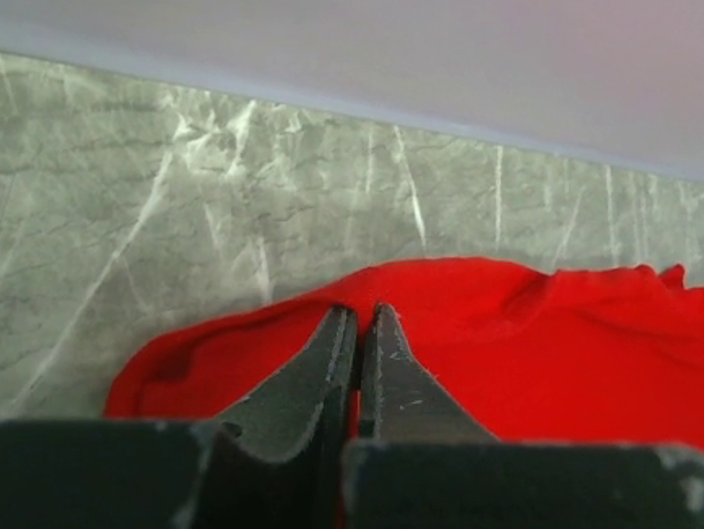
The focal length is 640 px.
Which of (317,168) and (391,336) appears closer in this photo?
(391,336)

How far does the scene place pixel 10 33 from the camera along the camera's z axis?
19.9cm

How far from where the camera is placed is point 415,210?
0.32 metres

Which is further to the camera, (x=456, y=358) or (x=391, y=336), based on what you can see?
(x=456, y=358)

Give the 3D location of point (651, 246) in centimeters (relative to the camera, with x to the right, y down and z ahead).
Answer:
(24.9, -1.5, 51.3)

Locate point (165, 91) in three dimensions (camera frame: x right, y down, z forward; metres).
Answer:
(-0.068, -0.063, 0.233)

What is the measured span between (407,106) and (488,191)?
78 millimetres

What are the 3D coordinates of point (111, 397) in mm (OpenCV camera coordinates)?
(-73, 40, 200)

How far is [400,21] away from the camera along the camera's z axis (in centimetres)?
23.6

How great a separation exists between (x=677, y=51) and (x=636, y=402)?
230 millimetres

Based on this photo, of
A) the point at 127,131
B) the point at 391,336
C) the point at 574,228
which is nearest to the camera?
the point at 391,336

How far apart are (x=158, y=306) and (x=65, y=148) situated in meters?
0.06

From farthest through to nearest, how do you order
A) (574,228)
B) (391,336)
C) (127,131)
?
(574,228)
(127,131)
(391,336)

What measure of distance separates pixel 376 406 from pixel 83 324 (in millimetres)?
142

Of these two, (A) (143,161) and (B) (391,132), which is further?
(B) (391,132)

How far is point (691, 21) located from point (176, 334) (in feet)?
0.83

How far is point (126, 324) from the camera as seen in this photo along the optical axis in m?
0.21

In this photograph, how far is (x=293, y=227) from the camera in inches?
10.32

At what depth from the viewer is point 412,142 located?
0.32m

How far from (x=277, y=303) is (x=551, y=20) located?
158mm

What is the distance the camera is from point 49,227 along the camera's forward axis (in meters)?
0.20

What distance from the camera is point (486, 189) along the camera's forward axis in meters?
0.36

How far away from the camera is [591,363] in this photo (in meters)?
0.39
